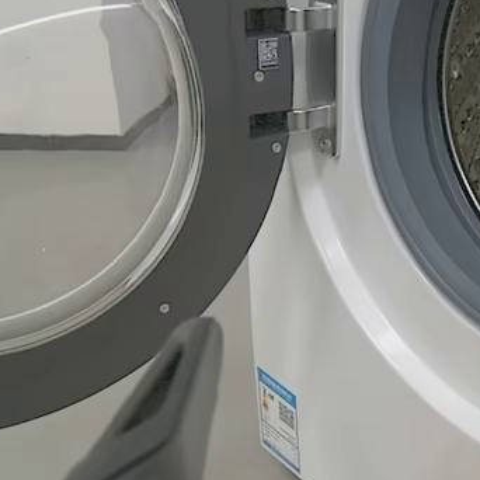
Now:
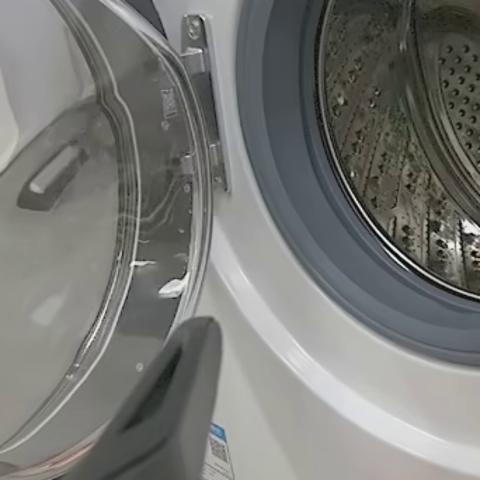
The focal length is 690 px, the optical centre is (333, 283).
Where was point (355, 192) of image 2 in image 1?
[464, 172]
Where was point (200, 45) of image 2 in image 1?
[329, 0]
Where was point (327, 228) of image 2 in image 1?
[435, 205]
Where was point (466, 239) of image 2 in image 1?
out of view
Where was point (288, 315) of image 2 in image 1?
[380, 290]
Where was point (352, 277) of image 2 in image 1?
[456, 260]
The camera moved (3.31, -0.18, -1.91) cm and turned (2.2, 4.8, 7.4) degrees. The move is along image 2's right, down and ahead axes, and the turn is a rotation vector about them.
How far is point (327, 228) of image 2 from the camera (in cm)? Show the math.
Match in image 1: (435, 205)
Lens distortion: small
Without the rotation = (435, 205) rotated by (-2.2, -4.8, -7.4) degrees = (367, 224)
Parallax in x = 367 - 327 = 40 px
Pixels from centre = 367 - 333 = 34 px
Depth = (focal length * move right - pixels from centre * move ahead) / parallax = (690 * 3.31 - 34 * (-1.91)) / 40 = (2283.9 - (-64.94)) / 40 = 2348.84 / 40 = 58.7 cm
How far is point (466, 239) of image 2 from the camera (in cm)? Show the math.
Match in image 1: out of view, so can't triangulate
Depth ≈ 84.1 cm
